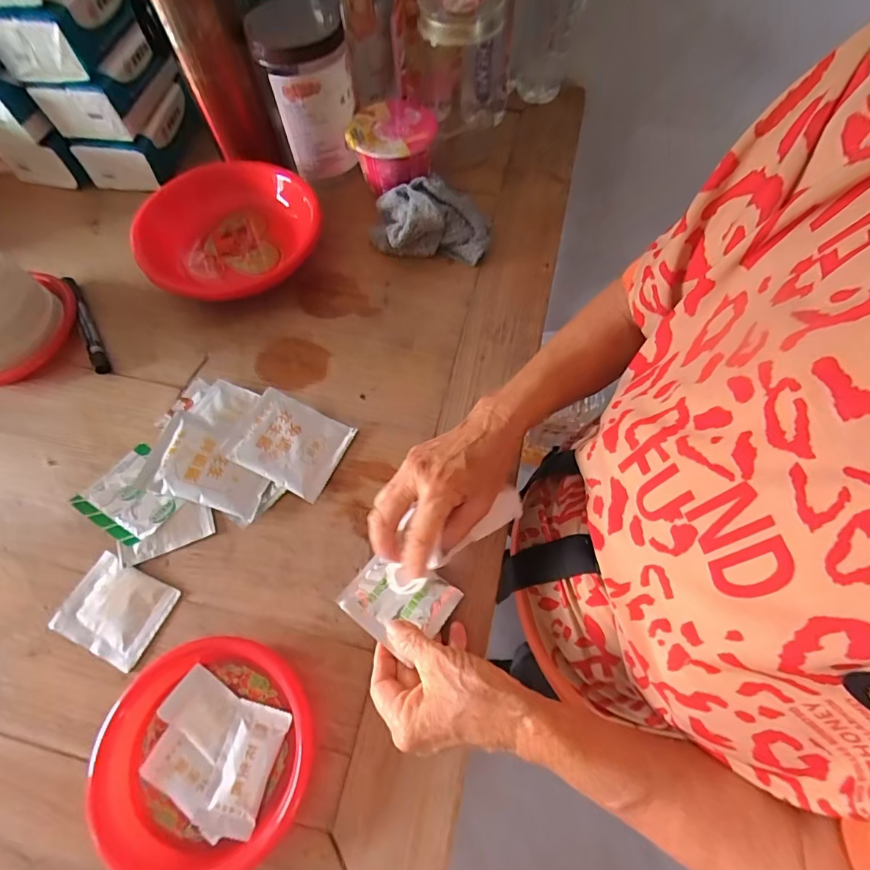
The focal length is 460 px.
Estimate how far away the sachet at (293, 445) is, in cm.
41.7
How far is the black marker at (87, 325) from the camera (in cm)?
47.4
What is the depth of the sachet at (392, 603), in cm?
35.9
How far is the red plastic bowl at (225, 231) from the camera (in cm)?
50.3
